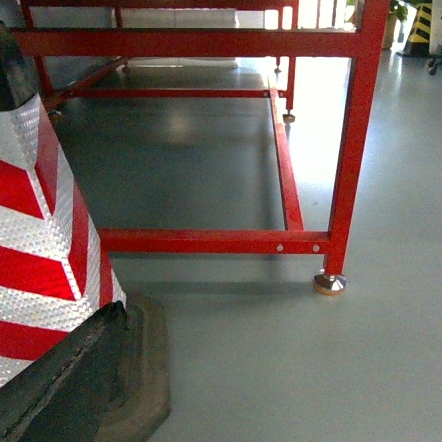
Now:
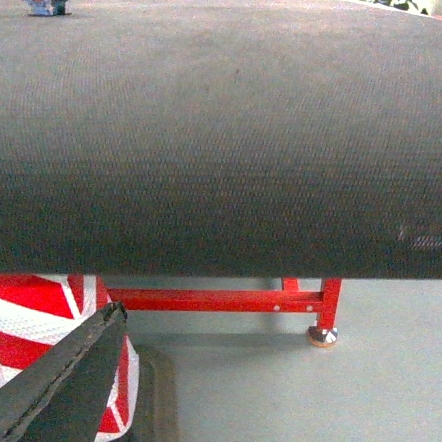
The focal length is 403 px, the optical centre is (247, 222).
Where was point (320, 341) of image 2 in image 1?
[327, 288]
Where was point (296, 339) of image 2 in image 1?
[301, 286]
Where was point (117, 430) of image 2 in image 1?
hidden
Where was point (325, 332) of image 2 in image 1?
[332, 279]
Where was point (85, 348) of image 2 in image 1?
on the gripper
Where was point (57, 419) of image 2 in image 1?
on the gripper
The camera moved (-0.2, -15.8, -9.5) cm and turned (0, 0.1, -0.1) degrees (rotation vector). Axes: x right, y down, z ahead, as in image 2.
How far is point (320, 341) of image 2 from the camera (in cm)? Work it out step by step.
Same point in image 1: (327, 288)
Lens distortion: small
Without the rotation = (327, 288) rotated by (0, -0.1, 0.1) degrees = (326, 288)
Disparity in y = 288 - 341 = -53 px
Pixels from centre = 288 - 222 = 66 px
Depth = (focal length * move down - pixels from centre * move ahead) / disparity = (403 * (-15.8) - 66 * (-9.5)) / (-53) = (-6367.4 - (-627)) / (-53) = -5740.4 / (-53) = 108.3 cm
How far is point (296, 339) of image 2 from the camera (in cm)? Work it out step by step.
Same point in image 1: (301, 286)
Lens distortion: small
Without the rotation = (301, 286) rotated by (0, -0.1, 0.1) degrees = (300, 286)
Disparity in y = 286 - 339 = -53 px
Pixels from centre = 286 - 222 = 64 px
Depth = (focal length * move down - pixels from centre * move ahead) / disparity = (403 * (-15.8) - 64 * (-9.5)) / (-53) = (-6367.4 - (-608)) / (-53) = -5759.4 / (-53) = 108.7 cm
